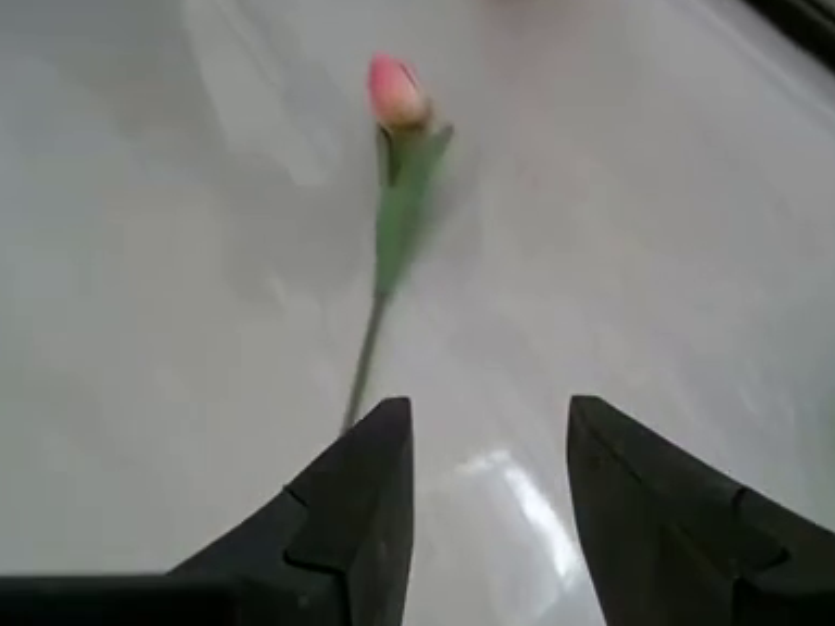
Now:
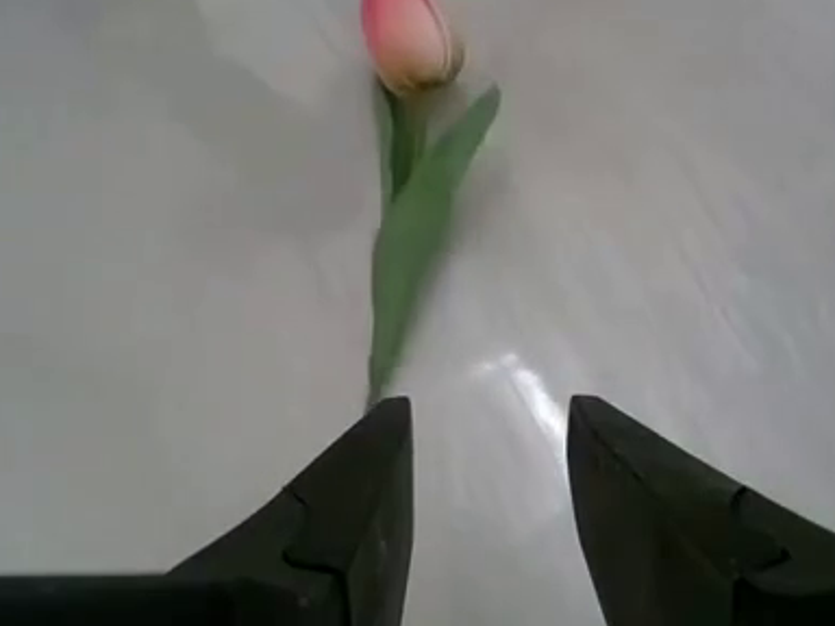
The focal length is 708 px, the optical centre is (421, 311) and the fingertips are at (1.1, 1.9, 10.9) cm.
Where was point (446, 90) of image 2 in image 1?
[423, 133]
